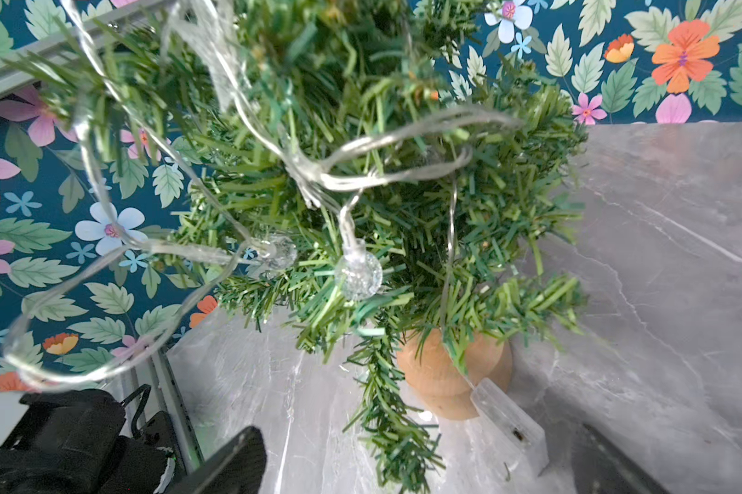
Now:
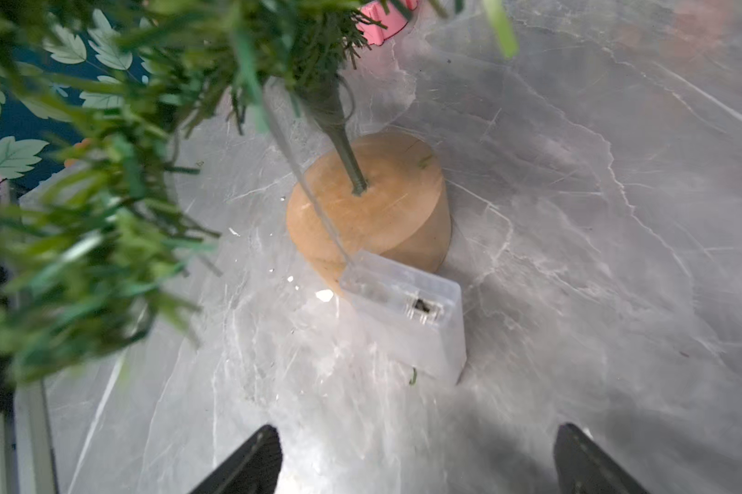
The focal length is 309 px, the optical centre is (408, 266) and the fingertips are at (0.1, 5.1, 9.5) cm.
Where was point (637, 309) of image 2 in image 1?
[665, 407]
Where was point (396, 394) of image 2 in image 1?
[498, 492]
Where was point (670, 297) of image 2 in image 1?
[687, 395]
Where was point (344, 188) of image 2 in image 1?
[435, 338]
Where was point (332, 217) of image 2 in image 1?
[431, 360]
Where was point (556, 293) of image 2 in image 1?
[601, 399]
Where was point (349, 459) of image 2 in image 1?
out of view
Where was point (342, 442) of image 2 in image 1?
out of view
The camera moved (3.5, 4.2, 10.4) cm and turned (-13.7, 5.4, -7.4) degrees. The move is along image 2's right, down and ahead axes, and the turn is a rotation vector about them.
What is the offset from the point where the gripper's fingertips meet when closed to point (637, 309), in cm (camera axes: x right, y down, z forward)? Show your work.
Match in image 1: (665, 407)
Lens distortion: small
Corrected for the turn = (665, 407) rotated by (13.7, -5.4, 7.4) degrees = (589, 344)
Disparity in x = 589 - 637 = -48 px
Pixels from centre = 589 - 408 = 181 px
Depth = (focal length * move right - pixels from centre * move ahead) / disparity = (309 * 3.5 - 181 * 10.4) / (-48) = (1081.5 - 1882.4) / (-48) = -800.9 / (-48) = 16.7 cm
Right of the camera = (x - centre x) * depth / focal length = (637 - 408) * 16.7 / 309 = 12.4 cm
Down from the camera = (y - centre y) * depth / focal length = (309 - 266) * 16.7 / 309 = 2.3 cm
Offset = (right, down, depth) - fingertips = (12.4, 2.3, 16.7) - (0.1, 5.1, 9.5) = (12.3, -2.8, 7.2) cm
Would the fingertips close on that exact spot? no
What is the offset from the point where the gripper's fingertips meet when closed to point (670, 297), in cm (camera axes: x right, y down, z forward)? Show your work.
Match in image 1: (687, 395)
Lens distortion: small
Corrected for the turn = (687, 395) rotated by (13.7, -5.4, 7.4) degrees = (609, 337)
Disparity in x = 609 - 670 = -61 px
Pixels from centre = 609 - 408 = 201 px
Depth = (focal length * move right - pixels from centre * move ahead) / disparity = (309 * 3.5 - 201 * 10.4) / (-61) = (1081.5 - 2090.4) / (-61) = -1008.9 / (-61) = 16.5 cm
Right of the camera = (x - centre x) * depth / focal length = (670 - 408) * 16.5 / 309 = 14.0 cm
Down from the camera = (y - centre y) * depth / focal length = (297 - 266) * 16.5 / 309 = 1.7 cm
Offset = (right, down, depth) - fingertips = (14.0, 1.7, 16.5) - (0.1, 5.1, 9.5) = (13.9, -3.4, 7.0) cm
Would the fingertips close on that exact spot? no
